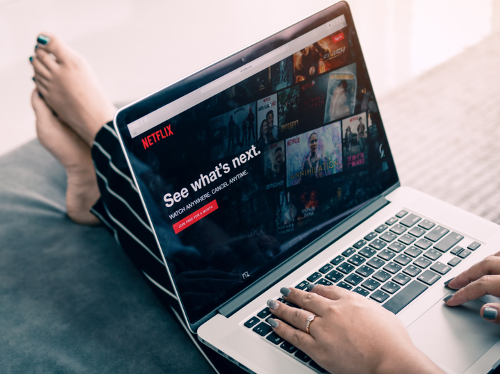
How far from the camera would you say the laptop key located at (404, 297) is? (in meters) Format: JSON -> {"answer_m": 0.761}
the laptop screen located at (259, 156) vs point (5, 271), which is further away
Format: JSON -> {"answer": "point (5, 271)"}
What's the depth to the laptop hinge located at (304, 255)? (in meters) Format: JSON -> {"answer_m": 0.836}
the depth at the laptop keyboard located at (382, 270)? (in meters) Format: JSON -> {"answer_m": 0.795}
